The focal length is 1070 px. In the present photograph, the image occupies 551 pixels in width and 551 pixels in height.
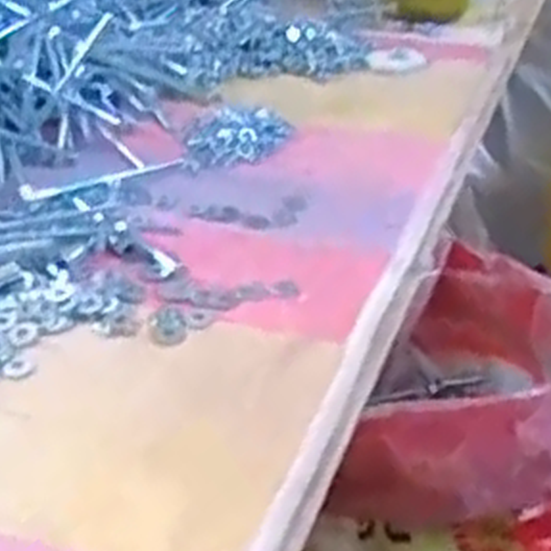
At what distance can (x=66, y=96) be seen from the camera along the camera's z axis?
0.907 metres

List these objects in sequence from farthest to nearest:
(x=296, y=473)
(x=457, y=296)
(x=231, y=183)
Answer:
(x=457, y=296)
(x=231, y=183)
(x=296, y=473)

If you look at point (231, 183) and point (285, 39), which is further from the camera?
point (285, 39)

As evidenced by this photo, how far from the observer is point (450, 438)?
75.3cm

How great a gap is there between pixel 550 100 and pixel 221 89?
541mm

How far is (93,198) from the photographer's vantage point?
0.798m

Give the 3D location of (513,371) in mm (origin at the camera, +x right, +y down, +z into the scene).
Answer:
(217, 87, 983)

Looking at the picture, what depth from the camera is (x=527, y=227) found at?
1465 millimetres

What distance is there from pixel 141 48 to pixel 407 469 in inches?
18.43

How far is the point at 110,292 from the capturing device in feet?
2.305

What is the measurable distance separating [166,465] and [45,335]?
0.142 m

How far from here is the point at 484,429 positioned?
0.756 m

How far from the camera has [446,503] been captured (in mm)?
787

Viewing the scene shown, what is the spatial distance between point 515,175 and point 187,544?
40.21 inches

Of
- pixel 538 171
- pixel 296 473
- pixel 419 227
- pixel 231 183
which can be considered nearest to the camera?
pixel 296 473

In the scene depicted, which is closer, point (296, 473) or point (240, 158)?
point (296, 473)

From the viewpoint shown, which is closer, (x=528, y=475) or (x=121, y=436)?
(x=121, y=436)

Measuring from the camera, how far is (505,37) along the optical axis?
42.31 inches

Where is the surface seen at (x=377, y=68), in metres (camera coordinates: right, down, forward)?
(0.098, -0.200, 1.021)

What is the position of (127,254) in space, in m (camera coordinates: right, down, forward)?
(-0.102, -0.015, 0.742)

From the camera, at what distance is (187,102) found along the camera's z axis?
96.6 centimetres

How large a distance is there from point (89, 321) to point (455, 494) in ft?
0.970

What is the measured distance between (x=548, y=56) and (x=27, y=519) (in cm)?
99.8
